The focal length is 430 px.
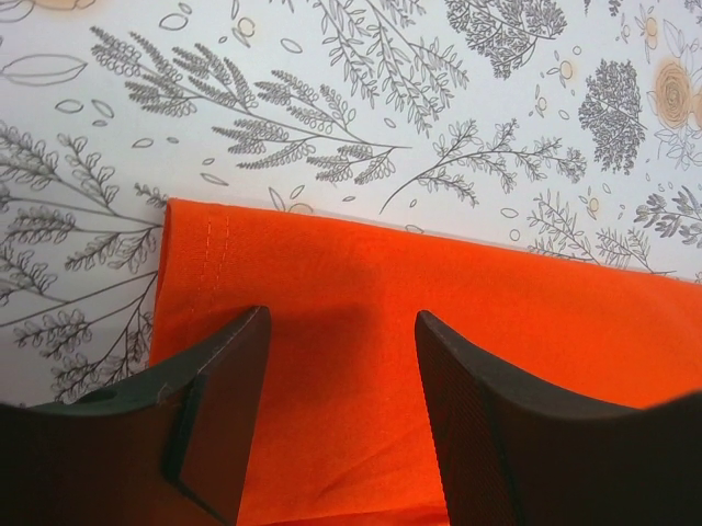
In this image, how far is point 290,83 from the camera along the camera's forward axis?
0.503 feet

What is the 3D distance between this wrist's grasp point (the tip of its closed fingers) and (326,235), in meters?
0.03

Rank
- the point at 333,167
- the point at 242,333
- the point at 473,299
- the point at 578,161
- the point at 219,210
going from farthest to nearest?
1. the point at 578,161
2. the point at 473,299
3. the point at 333,167
4. the point at 219,210
5. the point at 242,333

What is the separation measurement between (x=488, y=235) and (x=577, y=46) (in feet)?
0.38

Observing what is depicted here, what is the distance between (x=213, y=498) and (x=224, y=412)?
1.7 cm

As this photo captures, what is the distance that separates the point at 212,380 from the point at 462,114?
156mm

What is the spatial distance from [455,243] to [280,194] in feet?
0.26

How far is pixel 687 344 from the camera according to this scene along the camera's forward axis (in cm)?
26.1

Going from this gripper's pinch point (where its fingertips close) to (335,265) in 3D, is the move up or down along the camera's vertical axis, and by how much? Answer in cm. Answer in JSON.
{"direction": "up", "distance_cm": 1.8}

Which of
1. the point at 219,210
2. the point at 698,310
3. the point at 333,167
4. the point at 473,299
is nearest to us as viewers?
the point at 219,210

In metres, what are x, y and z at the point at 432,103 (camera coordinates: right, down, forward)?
(0.038, -0.069, 0.181)

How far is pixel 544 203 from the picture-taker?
8.43 inches

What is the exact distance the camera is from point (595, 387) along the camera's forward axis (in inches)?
9.08

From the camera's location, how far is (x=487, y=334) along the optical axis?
19.7 centimetres

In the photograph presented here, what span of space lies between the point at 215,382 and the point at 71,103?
96mm

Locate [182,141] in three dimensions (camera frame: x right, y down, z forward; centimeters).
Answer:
(-5.2, -4.1, 13.9)

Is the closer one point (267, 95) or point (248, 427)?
point (248, 427)

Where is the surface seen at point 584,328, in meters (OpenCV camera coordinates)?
(0.127, 0.032, 0.224)

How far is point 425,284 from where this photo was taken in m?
0.18

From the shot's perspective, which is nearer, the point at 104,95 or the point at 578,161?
the point at 104,95

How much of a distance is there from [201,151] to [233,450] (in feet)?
0.30

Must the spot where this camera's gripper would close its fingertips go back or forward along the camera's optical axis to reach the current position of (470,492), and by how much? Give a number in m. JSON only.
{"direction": "back", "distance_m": 0.065}

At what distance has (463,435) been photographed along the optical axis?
8.9 cm

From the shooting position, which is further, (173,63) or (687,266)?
(687,266)

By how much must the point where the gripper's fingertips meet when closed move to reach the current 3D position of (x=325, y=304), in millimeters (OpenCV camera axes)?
(-5, -4, 13)

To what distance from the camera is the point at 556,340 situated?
8.50 inches

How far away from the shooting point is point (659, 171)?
25.7 centimetres
